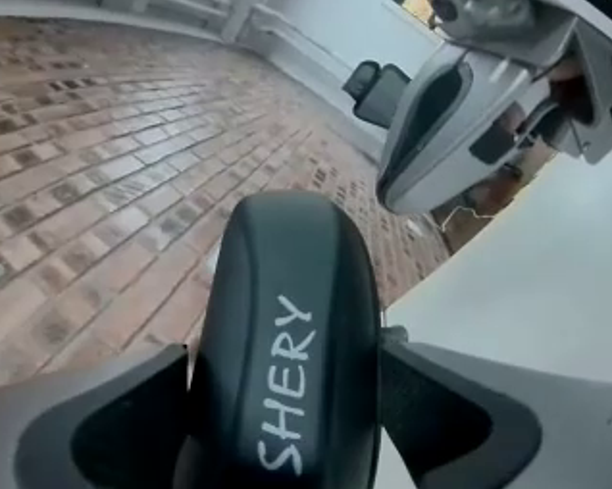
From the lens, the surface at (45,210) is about 0.367 m away.
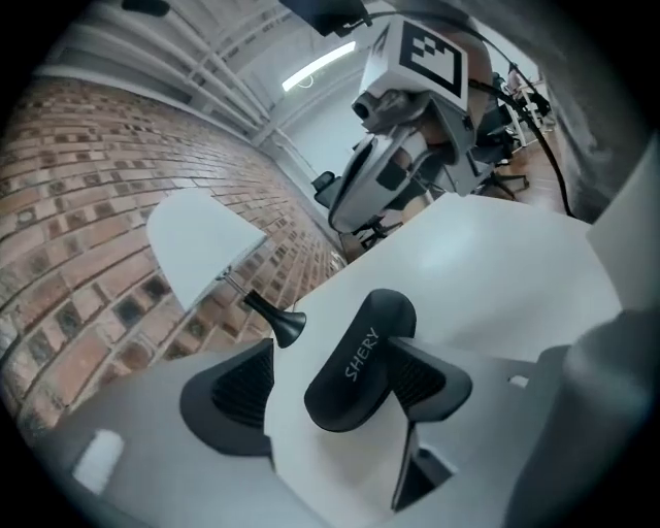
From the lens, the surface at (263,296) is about 0.474 m away.
